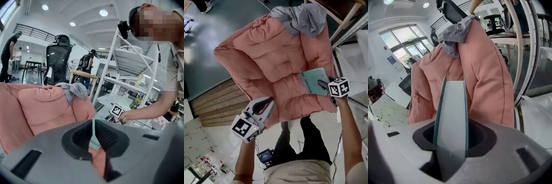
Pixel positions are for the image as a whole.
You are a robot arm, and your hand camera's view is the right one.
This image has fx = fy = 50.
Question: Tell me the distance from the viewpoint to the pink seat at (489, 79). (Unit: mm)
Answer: 132 millimeters.

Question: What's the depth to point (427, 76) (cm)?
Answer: 37.7 centimeters.

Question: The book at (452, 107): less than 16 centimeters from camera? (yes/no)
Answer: Yes.

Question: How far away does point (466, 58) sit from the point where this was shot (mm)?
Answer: 187 millimeters.

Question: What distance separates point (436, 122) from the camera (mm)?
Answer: 64 millimeters.

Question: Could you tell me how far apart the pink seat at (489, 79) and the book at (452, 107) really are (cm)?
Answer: 11.7 centimeters.

